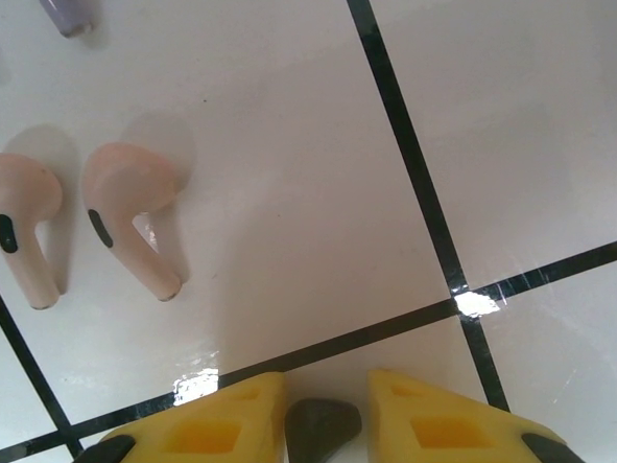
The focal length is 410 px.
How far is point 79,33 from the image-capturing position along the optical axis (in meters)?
0.081

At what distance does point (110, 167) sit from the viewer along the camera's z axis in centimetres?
7.7

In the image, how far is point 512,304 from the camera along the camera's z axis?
85mm

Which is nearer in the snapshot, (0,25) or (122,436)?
(122,436)

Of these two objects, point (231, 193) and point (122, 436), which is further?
point (231, 193)

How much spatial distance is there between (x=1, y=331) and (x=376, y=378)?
88 mm

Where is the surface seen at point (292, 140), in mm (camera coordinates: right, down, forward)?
(-3, -18, 84)

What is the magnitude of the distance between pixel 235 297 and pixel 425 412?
0.045m

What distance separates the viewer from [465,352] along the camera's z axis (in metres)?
0.088

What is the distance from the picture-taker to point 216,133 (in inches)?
3.33

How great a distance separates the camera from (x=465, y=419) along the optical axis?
0.068 metres

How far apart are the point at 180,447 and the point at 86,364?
0.043 m

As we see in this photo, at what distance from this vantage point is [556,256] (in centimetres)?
8.3

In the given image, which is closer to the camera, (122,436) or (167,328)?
(122,436)

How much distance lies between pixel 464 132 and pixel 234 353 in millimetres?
68

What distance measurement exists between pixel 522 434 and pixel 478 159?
0.162 ft

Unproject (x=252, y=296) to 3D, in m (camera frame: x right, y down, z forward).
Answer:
(-0.012, 0.014, 0.090)

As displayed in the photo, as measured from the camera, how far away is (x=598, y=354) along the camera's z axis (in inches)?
3.37

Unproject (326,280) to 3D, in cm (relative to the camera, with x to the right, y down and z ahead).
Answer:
(0.4, 1.0, 8.8)

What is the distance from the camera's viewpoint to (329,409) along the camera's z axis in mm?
90
